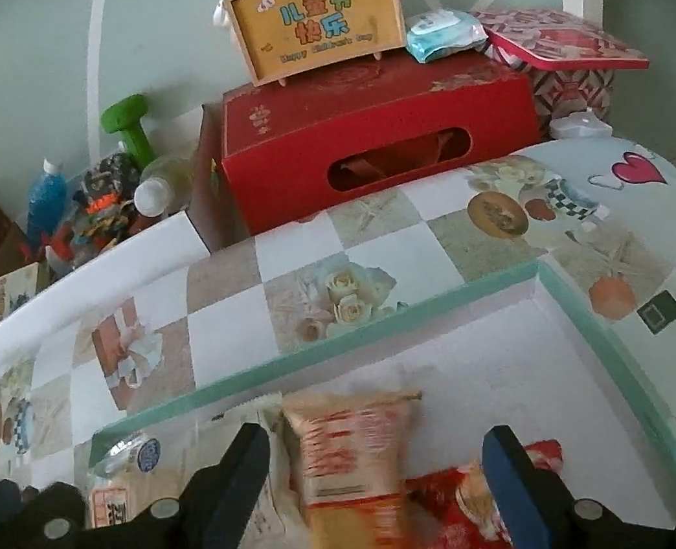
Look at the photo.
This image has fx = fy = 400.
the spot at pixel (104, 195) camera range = 19.3 inches
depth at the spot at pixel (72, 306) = 13.1 inches
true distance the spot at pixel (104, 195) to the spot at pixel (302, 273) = 15.4 inches
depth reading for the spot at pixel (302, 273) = 11.0 inches
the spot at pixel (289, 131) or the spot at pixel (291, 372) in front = the spot at pixel (291, 372)
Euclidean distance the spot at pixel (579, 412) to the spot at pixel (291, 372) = 6.1 inches
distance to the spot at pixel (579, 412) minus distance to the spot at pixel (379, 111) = -7.9 inches
